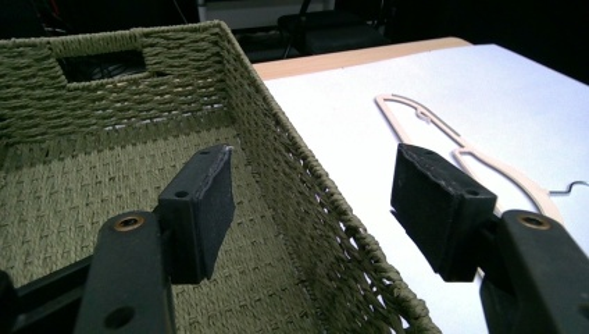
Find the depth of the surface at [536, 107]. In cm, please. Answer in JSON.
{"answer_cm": 47.6}
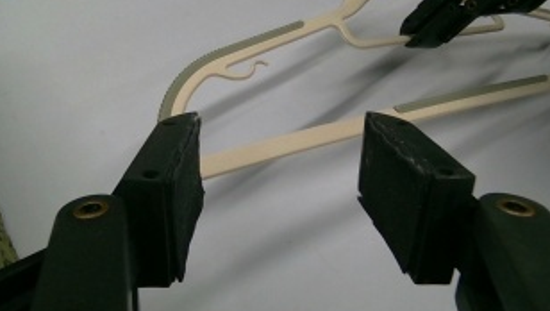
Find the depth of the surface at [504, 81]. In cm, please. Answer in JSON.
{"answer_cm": 33.5}
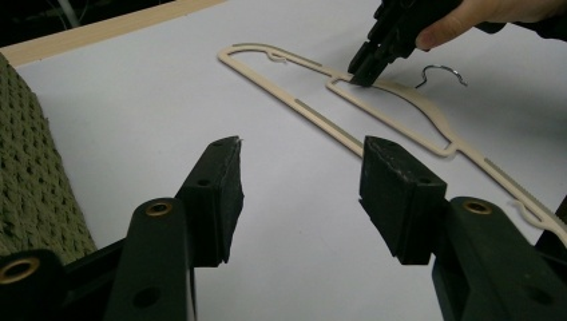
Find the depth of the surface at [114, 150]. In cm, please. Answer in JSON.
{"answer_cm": 26.8}
